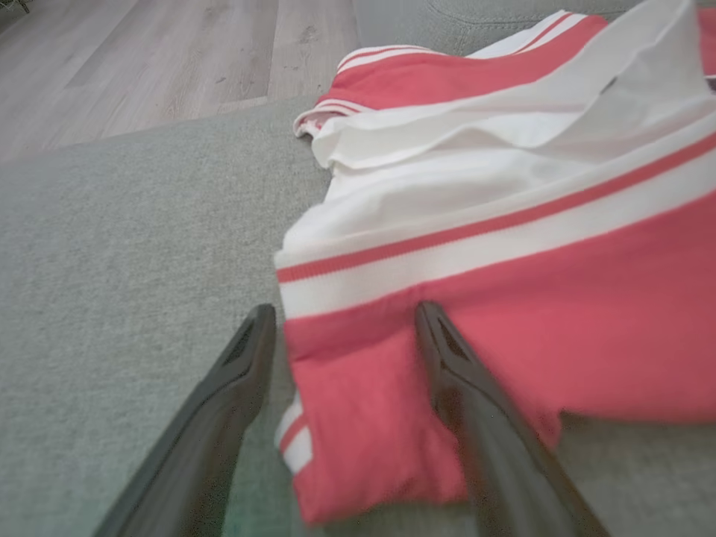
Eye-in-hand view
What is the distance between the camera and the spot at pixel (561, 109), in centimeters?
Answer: 11.0 centimeters.
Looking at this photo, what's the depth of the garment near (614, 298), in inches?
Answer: 3.5 inches.
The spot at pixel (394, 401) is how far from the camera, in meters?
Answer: 0.085 meters.
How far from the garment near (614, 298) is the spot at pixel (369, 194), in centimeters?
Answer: 6.6 centimeters.
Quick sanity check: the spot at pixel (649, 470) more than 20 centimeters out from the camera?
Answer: No.
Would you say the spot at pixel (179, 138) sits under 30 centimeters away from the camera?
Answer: Yes.
